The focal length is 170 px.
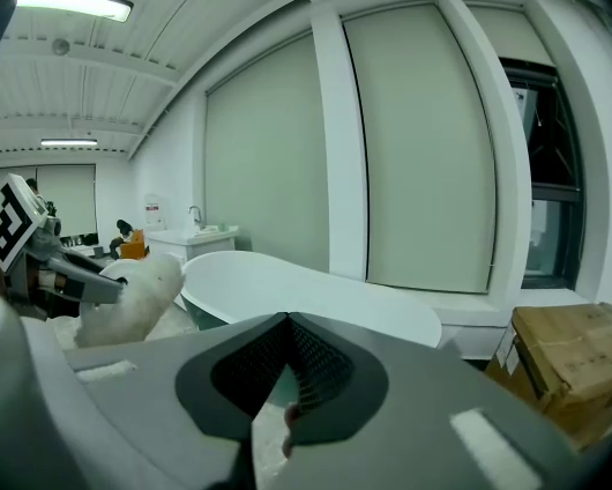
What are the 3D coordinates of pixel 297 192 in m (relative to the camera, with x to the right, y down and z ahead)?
(-0.059, -0.377, 1.219)

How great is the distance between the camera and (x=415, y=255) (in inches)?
37.87

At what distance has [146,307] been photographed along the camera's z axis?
0.475ft

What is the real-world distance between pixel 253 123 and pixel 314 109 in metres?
0.593

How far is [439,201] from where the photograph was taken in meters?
0.842

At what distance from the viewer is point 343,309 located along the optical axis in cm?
98.1

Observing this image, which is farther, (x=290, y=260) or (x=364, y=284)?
(x=290, y=260)

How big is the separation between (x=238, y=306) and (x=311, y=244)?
642mm

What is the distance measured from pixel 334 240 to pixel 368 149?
1.952 ft

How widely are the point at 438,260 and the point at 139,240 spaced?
12.973 ft

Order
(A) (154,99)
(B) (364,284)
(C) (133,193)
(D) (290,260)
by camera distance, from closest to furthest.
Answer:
(B) (364,284) < (D) (290,260) < (A) (154,99) < (C) (133,193)

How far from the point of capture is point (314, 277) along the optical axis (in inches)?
42.24

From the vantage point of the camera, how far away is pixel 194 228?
1567mm

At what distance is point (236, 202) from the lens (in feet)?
5.022

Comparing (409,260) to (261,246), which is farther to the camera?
(261,246)

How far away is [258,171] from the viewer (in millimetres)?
1347

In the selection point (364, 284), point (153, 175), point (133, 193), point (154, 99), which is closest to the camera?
point (364, 284)

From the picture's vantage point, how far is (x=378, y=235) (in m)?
1.041

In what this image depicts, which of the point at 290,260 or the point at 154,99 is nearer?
the point at 290,260

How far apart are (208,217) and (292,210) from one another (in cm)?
113.3

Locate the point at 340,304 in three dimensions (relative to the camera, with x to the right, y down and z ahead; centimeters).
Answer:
(19.8, 34.3, 99.2)

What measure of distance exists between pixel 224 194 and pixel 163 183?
1464mm

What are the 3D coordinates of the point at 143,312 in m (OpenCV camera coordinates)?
(-0.176, 0.079, 0.143)
